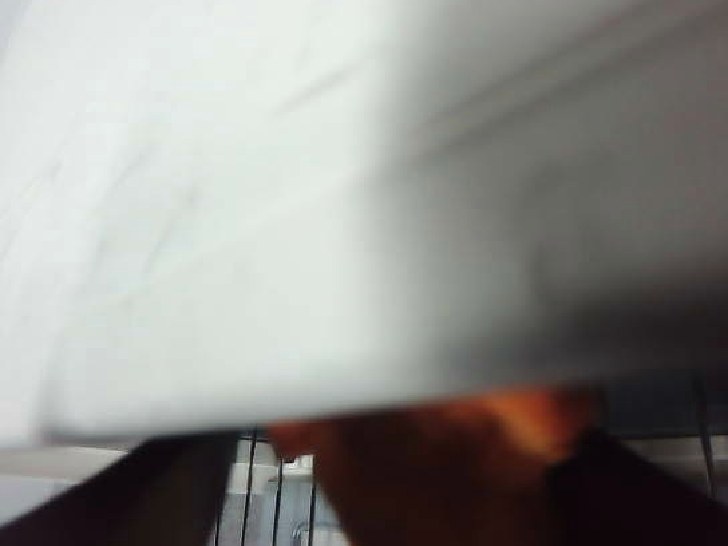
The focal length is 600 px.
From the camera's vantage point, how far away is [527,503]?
0.306 ft

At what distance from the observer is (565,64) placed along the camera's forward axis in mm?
61

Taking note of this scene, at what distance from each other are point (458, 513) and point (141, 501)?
4.6 cm

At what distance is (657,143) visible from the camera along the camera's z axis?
0.187 feet

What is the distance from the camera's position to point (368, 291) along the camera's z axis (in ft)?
0.220

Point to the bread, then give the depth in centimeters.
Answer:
(451, 478), 9.5 centimeters

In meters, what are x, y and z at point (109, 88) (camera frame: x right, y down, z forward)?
(-0.051, -0.037, 0.122)

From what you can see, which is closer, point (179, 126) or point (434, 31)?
point (434, 31)

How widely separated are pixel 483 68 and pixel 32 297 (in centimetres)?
10.0

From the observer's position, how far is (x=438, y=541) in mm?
94

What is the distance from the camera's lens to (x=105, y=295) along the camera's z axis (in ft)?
0.314

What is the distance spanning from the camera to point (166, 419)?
8.1 centimetres

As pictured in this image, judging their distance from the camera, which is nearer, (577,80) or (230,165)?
(577,80)

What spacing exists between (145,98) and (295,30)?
0.040 m

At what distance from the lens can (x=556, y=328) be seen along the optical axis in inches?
2.35

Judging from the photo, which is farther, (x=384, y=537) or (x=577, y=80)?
(x=384, y=537)

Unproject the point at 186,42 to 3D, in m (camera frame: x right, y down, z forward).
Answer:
(-0.029, -0.037, 0.098)
